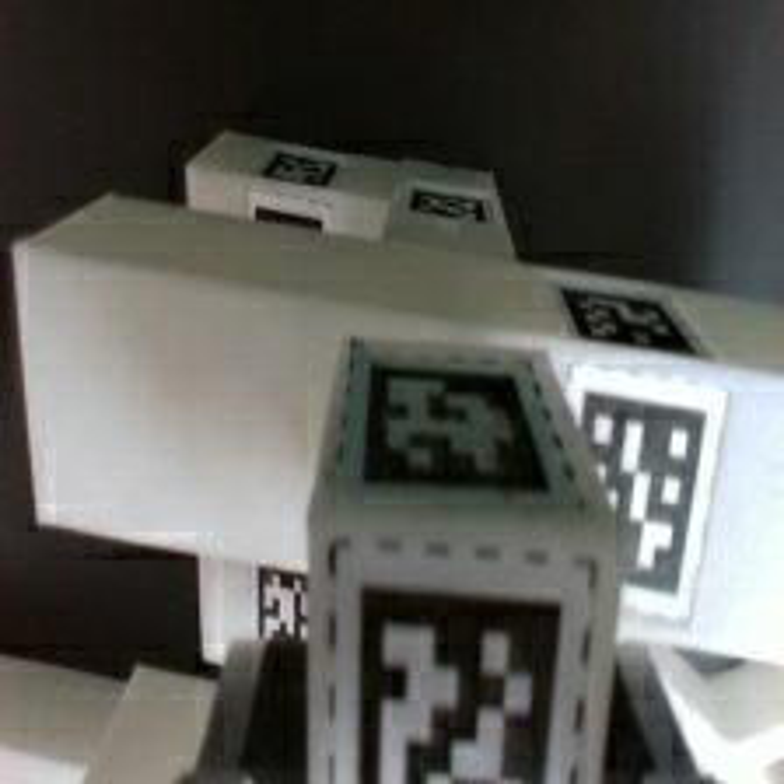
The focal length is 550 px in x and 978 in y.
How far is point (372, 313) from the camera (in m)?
0.094
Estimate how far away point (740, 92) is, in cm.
17.2
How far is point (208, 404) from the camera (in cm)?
9.8
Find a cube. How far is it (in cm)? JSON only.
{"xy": [463, 544], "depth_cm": 5.6}
